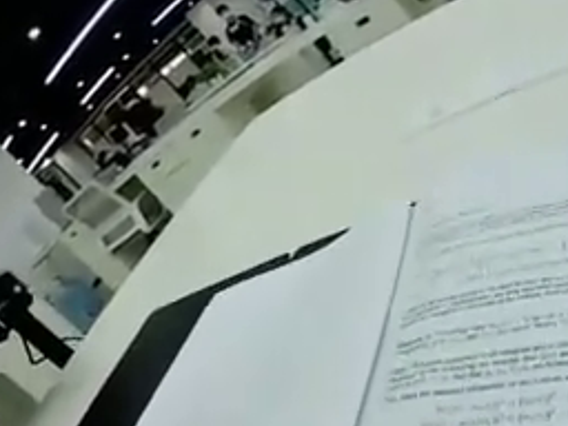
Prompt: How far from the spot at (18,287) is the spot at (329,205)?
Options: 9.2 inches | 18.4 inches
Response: 18.4 inches

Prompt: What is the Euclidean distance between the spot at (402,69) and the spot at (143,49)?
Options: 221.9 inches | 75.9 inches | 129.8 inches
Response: 221.9 inches

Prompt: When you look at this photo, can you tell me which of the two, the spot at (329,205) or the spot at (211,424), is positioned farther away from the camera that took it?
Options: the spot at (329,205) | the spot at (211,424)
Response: the spot at (329,205)

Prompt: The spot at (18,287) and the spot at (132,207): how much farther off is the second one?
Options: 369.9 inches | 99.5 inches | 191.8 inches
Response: 99.5 inches

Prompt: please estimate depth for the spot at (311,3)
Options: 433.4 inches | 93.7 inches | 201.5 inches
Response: 201.5 inches

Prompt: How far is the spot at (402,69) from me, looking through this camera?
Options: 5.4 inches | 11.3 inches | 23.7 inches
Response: 23.7 inches

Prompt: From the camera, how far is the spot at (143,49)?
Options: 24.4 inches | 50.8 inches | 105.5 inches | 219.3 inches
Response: 219.3 inches

